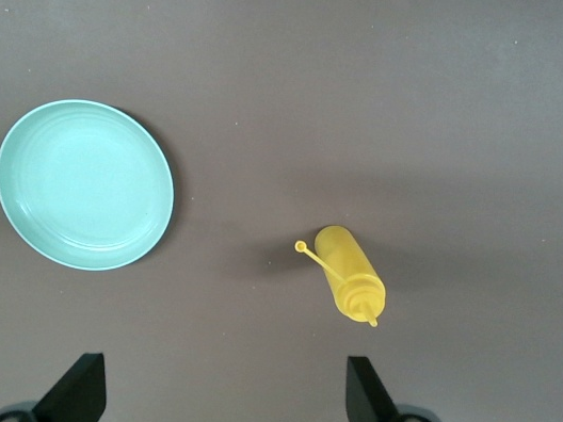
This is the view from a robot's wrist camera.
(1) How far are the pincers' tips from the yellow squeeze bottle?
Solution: 232 millimeters
